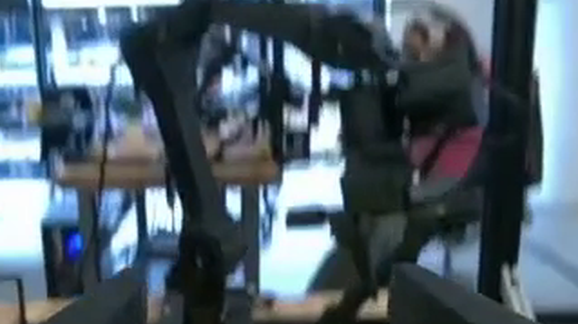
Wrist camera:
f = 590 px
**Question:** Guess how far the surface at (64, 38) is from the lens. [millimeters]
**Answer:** ~4209 millimeters

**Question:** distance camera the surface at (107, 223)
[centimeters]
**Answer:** ~253.0 centimeters

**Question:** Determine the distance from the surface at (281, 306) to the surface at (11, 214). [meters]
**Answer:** ~3.803 meters

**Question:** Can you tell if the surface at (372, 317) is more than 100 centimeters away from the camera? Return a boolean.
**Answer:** false

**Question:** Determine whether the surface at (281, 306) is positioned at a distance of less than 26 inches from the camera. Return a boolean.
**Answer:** false

